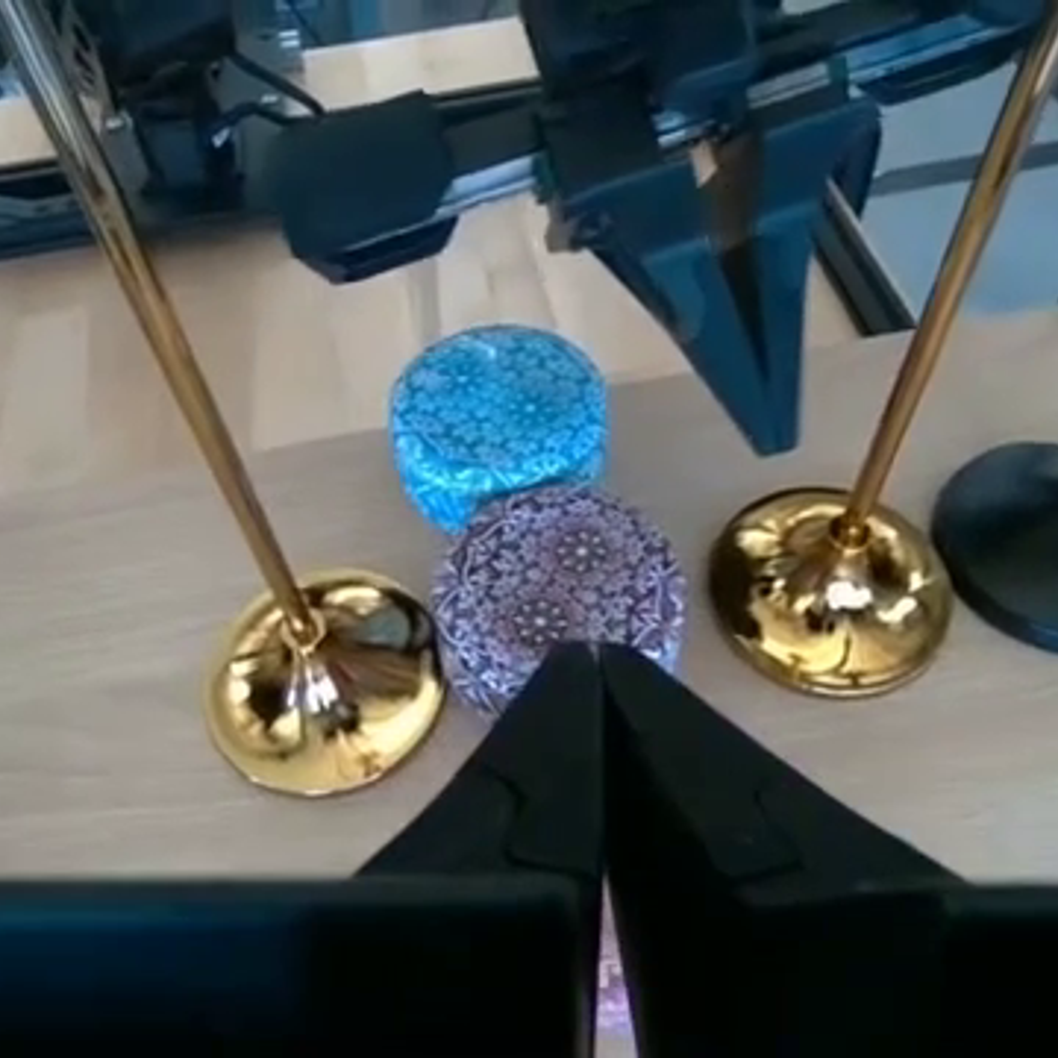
> Quick check: width of the sparkly blue round cup at (501, 398)?
I'd estimate 6.2 centimetres.
> What's the range from the camera to the gold holder at (827, 583)?
About 25.7 centimetres from the camera.
